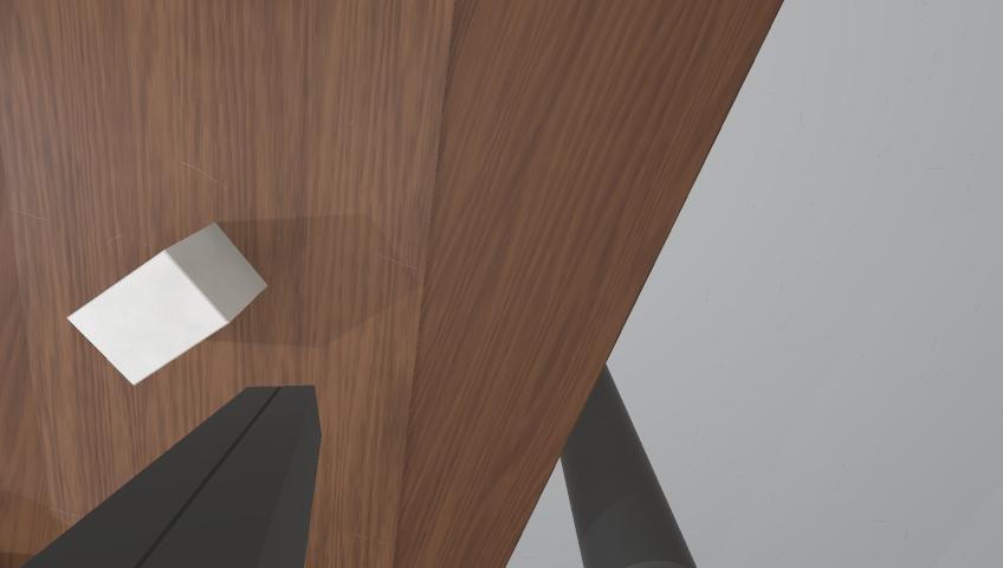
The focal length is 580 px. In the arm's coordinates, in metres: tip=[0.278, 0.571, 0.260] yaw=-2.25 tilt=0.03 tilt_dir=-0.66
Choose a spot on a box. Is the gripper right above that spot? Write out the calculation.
Box: at (169, 303)
Going straight down, the gripper lands at: (418, 182)
Offset right in the image ~ -0.129 m
Offset up in the image ~ -0.052 m
Image right, in the arm's axes = (cos(yaw), sin(yaw)) = (cos(-2.25), sin(-2.25)) = (-0.628, -0.778)
Image up, in the arm's axes = (-sin(yaw), cos(yaw)) = (0.778, -0.628)
Move = offset right * image right + offset up * image up = -0.129 * (-0.628, -0.778) + (-0.052) * (0.778, -0.628) = (0.041, 0.133) m
New position = tip + move = (0.278, 0.571) + (0.041, 0.133) = (0.319, 0.704) m
Distance to move = sqrt(0.041**2 + 0.133**2) = 0.139 m
Lined up (within 0.02 m)? 0.139 >= 0.02, so no
